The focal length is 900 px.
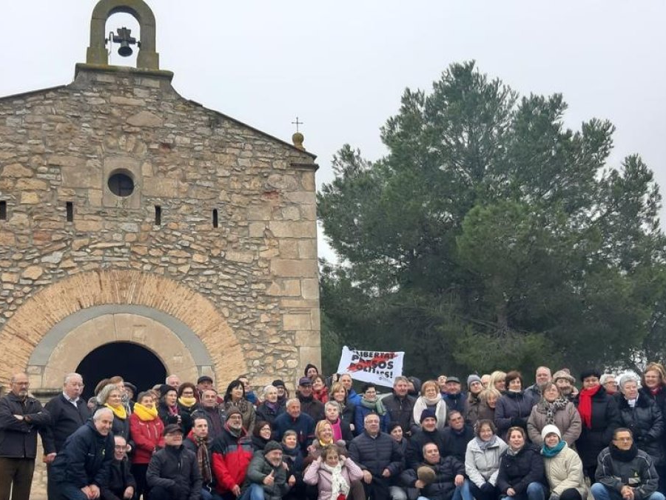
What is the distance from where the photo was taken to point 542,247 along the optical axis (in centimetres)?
1614

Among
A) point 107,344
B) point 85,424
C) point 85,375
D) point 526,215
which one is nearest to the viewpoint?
point 85,424

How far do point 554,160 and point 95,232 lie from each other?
10469 millimetres

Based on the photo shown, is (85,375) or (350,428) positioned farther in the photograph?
(85,375)

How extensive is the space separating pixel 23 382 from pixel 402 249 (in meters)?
11.1

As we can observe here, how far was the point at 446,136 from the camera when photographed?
63.2 ft

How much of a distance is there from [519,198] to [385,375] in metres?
6.44

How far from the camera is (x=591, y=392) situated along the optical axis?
8.80 meters

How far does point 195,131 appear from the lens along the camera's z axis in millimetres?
11968

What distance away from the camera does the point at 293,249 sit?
1203 centimetres

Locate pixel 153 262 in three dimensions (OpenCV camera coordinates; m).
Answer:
(-2.30, 0.16, 11.41)

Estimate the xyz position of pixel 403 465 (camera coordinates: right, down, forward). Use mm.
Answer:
(693, 2115, 8815)

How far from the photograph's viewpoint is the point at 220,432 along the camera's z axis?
28.6 ft

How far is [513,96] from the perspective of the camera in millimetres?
19957

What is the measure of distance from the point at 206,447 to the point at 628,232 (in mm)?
12624

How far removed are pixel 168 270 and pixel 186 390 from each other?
2.91 metres

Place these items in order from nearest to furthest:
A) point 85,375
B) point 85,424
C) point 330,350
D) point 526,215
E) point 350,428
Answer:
point 85,424
point 350,428
point 85,375
point 526,215
point 330,350

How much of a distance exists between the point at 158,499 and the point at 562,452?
3.70 m

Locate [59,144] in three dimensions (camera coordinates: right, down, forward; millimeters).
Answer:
(-3489, -1350, 11352)

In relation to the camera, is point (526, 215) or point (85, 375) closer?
point (85, 375)

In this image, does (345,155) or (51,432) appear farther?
(345,155)

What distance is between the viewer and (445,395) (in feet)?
31.4

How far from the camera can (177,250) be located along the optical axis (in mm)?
11550
